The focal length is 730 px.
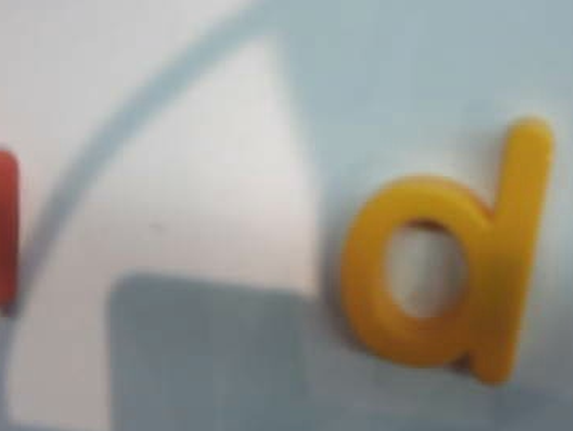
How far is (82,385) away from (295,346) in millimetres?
34

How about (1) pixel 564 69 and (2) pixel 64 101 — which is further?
(2) pixel 64 101

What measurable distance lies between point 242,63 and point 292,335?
3.6cm

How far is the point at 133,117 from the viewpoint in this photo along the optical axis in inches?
3.82

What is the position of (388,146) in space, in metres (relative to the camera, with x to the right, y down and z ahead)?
(0.012, -0.008, 0.088)

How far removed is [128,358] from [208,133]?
0.036 metres

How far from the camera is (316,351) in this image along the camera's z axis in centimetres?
9.8

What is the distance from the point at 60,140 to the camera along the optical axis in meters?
0.101

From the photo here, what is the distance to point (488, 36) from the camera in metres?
0.081

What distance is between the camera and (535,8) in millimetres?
79

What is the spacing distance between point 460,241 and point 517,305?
1.0cm

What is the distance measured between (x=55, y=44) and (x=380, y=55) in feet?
0.140

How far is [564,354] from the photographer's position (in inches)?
3.45

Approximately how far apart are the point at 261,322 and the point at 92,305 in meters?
0.025

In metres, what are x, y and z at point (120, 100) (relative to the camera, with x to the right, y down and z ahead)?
(-0.021, -0.015, 0.097)

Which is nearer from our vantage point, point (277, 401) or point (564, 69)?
point (564, 69)

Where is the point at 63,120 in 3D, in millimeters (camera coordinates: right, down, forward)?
(-30, -13, 100)

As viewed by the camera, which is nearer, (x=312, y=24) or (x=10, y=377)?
(x=312, y=24)

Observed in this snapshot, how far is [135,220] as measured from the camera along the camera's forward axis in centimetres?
10.1

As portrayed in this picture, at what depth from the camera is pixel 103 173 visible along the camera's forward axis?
0.329 ft

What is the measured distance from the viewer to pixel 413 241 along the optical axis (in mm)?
89
